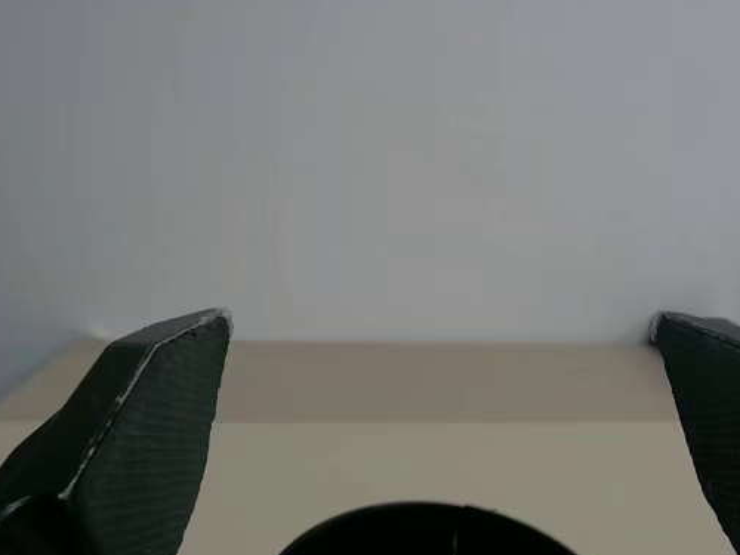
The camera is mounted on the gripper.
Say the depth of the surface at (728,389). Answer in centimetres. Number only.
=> 7.9
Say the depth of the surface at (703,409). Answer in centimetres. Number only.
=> 8.6
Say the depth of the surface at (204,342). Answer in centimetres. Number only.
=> 9.3
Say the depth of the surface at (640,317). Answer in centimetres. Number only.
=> 68.2
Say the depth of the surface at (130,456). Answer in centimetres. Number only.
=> 6.7
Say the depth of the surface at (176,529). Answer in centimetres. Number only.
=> 7.9
